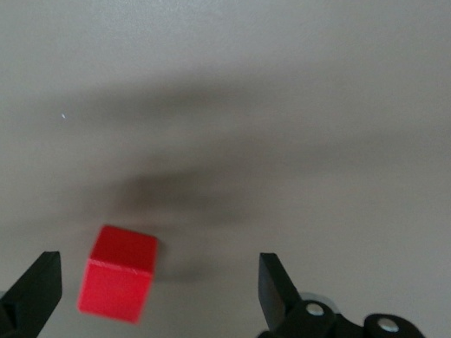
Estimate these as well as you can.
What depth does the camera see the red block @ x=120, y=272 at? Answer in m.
~0.233 metres
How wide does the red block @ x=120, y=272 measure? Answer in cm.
~4.7 centimetres
